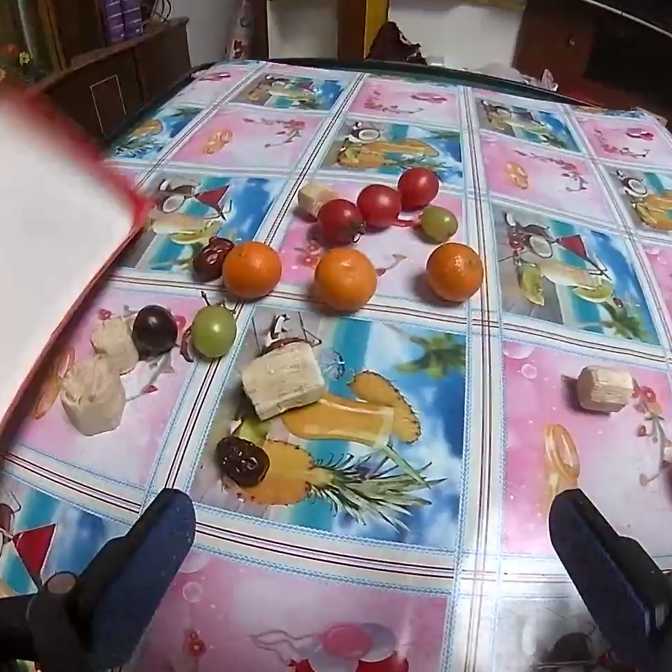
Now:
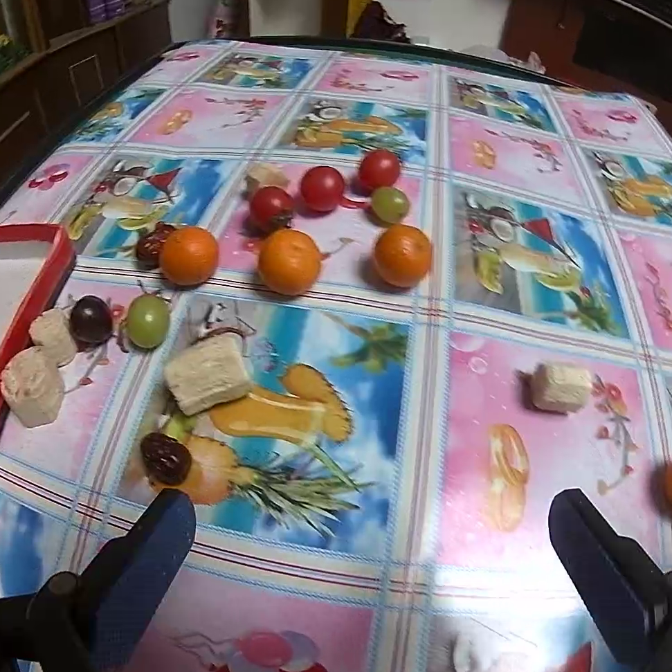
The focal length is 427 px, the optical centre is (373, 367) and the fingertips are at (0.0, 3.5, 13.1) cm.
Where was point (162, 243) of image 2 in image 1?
[223, 257]
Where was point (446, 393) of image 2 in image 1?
[503, 396]
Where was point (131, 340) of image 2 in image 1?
[197, 349]
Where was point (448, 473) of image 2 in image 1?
[509, 469]
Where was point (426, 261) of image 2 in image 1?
[479, 276]
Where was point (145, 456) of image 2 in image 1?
[222, 459]
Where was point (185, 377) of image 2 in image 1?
[262, 382]
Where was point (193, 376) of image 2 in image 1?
[271, 381]
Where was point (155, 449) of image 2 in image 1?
[234, 452]
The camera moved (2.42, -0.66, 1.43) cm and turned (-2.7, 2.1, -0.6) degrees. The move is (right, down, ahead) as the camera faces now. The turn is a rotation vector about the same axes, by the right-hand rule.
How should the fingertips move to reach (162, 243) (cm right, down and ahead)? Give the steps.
Match in image 1: (223, 257)
Lens distortion: too large to triangulate
Depth by eye ≈ 21.0 cm
Right of the camera ≈ -11.7 cm
Down from the camera ≈ -6.9 cm
From the fingertips = (right, down, depth) - fingertips = (-11.7, -6.9, 21.0) - (0.0, 3.5, 13.1) = (-11.7, -10.4, 7.9) cm
Between the fingers? no
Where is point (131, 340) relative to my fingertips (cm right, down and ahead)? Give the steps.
Match in image 1: (197, 349)
Lens distortion: too large to triangulate
Depth by eye ≈ 19.0 cm
Right of the camera ≈ -12.1 cm
Down from the camera ≈ -1.4 cm
From the fingertips = (right, down, depth) - fingertips = (-12.1, -1.4, 19.0) - (0.0, 3.5, 13.1) = (-12.1, -4.9, 5.9) cm
Between the fingers? no
